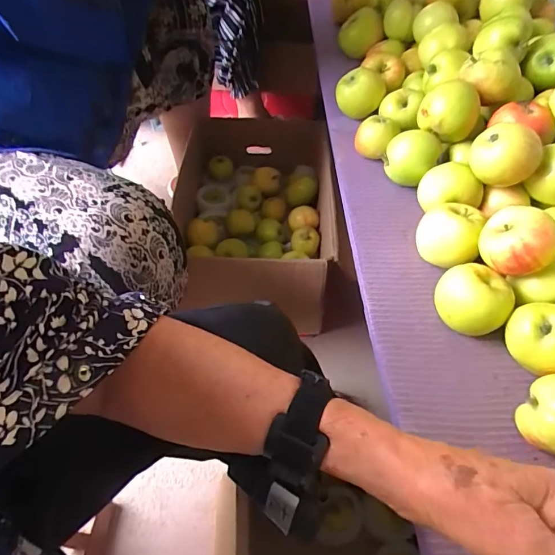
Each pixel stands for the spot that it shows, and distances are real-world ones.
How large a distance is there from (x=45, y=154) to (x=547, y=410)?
584 millimetres

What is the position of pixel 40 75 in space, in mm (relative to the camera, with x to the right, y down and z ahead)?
(-302, -258, 539)

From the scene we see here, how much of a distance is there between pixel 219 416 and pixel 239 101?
108.4 cm

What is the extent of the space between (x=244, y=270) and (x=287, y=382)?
42.3 cm

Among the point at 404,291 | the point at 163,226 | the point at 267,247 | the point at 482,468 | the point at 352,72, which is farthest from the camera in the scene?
the point at 267,247

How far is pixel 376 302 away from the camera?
431 millimetres

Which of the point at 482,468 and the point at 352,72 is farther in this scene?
the point at 352,72

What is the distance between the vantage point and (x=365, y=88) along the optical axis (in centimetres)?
59.2

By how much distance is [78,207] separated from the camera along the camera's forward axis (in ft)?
1.454

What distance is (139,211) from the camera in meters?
0.461

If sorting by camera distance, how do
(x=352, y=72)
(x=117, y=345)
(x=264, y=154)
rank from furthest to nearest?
1. (x=264, y=154)
2. (x=352, y=72)
3. (x=117, y=345)

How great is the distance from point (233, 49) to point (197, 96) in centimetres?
26.5

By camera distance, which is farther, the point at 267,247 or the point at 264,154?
the point at 264,154

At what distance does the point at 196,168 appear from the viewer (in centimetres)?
96.6

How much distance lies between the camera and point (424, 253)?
44.4cm

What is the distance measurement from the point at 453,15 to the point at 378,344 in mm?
502

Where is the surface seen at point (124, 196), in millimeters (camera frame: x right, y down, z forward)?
(-167, -89, 465)

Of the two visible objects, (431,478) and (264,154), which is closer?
(431,478)

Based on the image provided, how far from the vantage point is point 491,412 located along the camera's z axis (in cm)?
36.9

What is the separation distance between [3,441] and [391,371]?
11.72 inches

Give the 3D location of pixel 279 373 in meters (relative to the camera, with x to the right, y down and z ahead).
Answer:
(0.001, 0.064, 0.284)

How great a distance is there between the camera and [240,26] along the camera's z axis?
100.3 cm

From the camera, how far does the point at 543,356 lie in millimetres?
353
